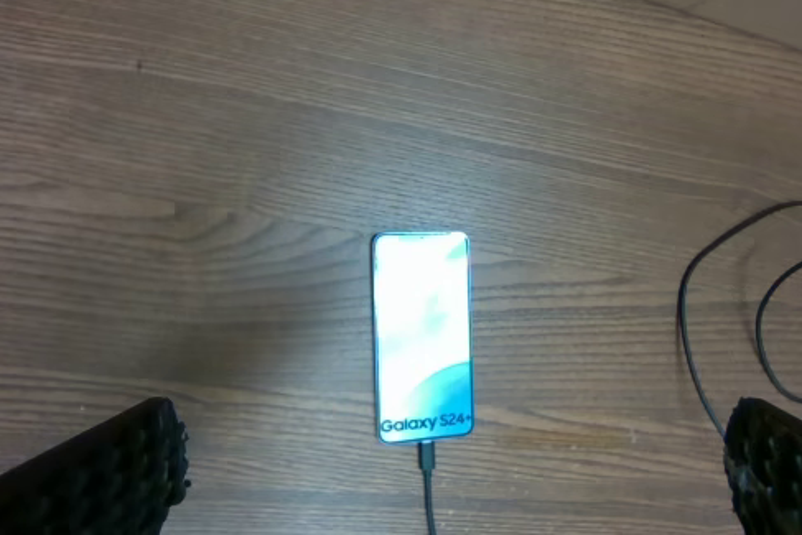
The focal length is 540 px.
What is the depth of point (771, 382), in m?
0.506
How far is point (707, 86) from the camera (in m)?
0.504
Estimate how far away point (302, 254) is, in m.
0.395
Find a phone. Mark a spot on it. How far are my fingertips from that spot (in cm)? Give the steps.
Where the fingertips would meet: at (434, 429), depth ≈ 9.5 cm
Phone: at (422, 260), depth ≈ 41.1 cm
Ahead = object depth − fingertip depth = 41.1 − 9.5 = 31.6 cm
Right of the fingertips ≈ -1.2 cm
Down from the fingertips ≈ -1.8 cm
Distance = √(ahead² + right² + down²) = √(31.6² + (-1.2)² + (-1.8)²) = 31.7 cm
